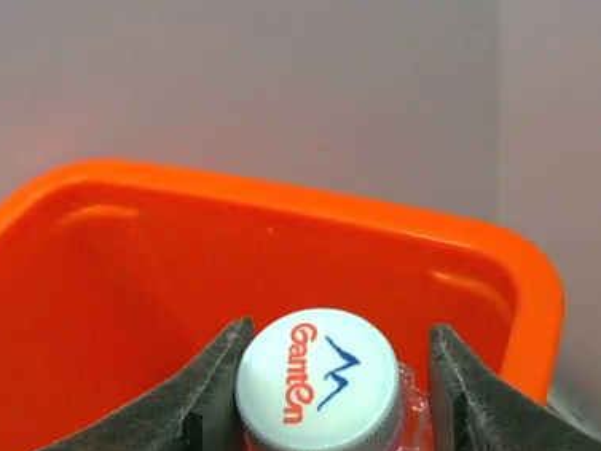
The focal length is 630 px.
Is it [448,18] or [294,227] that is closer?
[294,227]

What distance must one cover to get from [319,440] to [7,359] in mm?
296

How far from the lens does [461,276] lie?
0.282m

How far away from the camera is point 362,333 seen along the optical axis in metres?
0.124

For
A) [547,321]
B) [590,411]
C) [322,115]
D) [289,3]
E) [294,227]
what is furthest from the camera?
[590,411]

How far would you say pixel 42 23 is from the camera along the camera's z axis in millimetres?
339

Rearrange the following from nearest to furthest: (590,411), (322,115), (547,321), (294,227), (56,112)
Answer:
(547,321) → (294,227) → (56,112) → (322,115) → (590,411)

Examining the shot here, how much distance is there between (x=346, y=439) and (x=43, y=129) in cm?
31.0

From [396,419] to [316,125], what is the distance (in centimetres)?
34.7

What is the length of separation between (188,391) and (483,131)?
1.544 ft

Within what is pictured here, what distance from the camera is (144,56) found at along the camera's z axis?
370 mm

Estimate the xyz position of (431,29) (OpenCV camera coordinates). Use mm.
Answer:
(94, -141, 447)

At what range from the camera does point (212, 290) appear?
39.2cm

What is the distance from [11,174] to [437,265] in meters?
0.245

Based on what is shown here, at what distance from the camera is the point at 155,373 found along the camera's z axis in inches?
18.13

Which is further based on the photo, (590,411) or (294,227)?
(590,411)

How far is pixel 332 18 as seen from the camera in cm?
40.9

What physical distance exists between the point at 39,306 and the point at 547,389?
0.280m

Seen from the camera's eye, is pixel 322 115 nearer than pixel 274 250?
No

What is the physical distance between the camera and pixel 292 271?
344 mm

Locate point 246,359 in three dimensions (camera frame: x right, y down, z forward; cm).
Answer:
(-1.0, 2.6, 12.3)

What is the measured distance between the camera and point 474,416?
85 mm

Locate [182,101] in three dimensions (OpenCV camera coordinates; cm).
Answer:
(-7.1, -7.5, 39.4)
